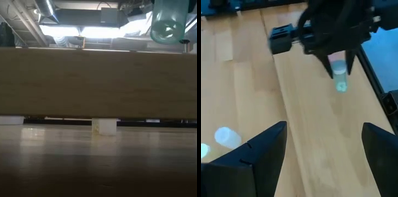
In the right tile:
(1) So if I just push forward from here, do I pass within 1.9 cm of the bottle @ column 340, row 79? Yes or no?
Solution: no
(2) Distance from the jaw tips to the bottle @ column 340, row 79 along the approach axis?
Solution: 20.5 cm
